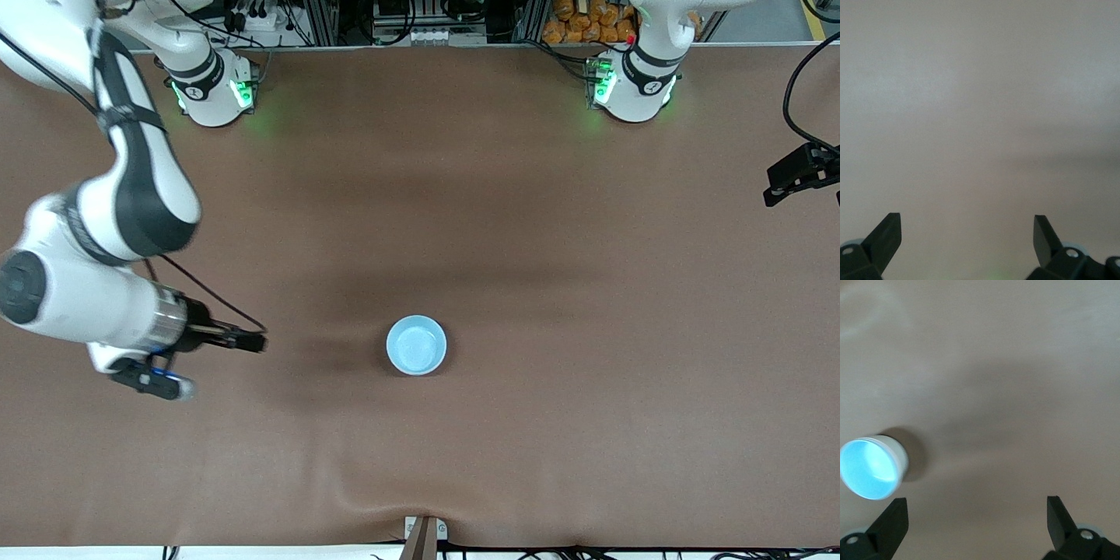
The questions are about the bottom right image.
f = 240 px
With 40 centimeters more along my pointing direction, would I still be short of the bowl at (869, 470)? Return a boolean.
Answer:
False
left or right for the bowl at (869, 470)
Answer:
Left
